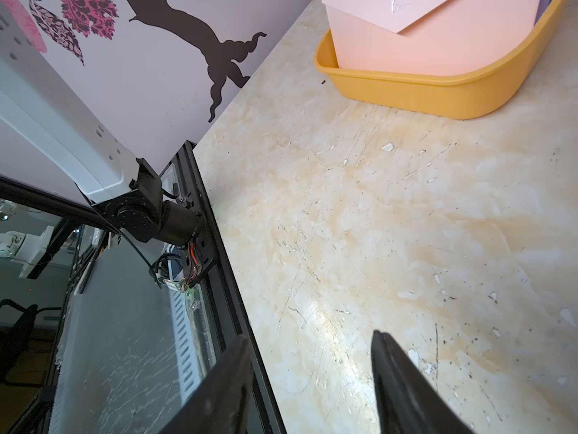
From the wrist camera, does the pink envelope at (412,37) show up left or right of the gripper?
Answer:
I'm going with right.
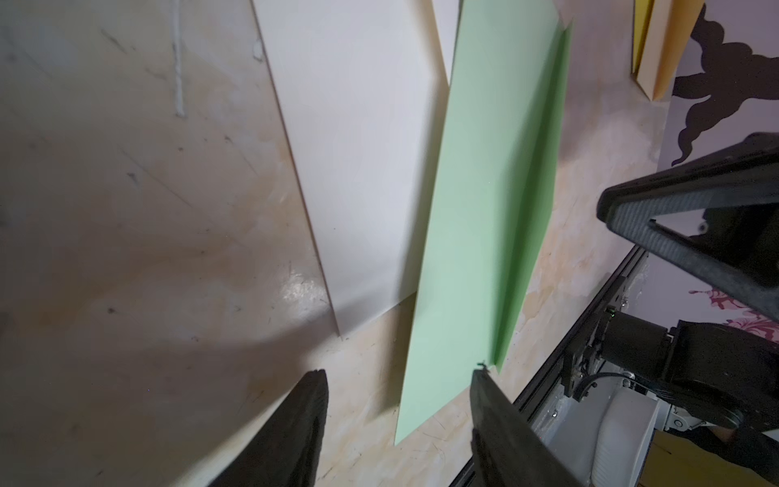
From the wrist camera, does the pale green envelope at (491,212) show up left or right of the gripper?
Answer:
I'm going with right.
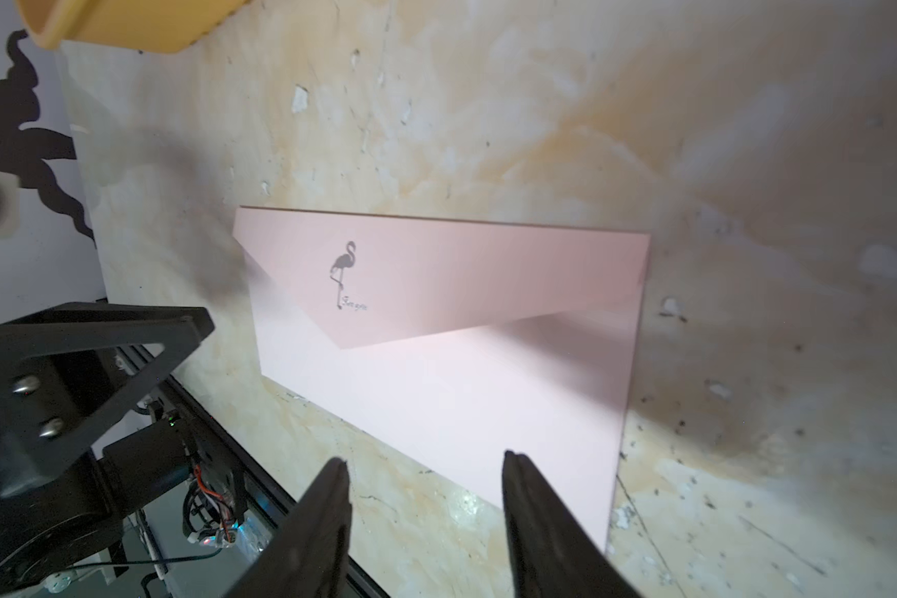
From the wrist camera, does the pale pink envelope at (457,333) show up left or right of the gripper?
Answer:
I'm going with right.
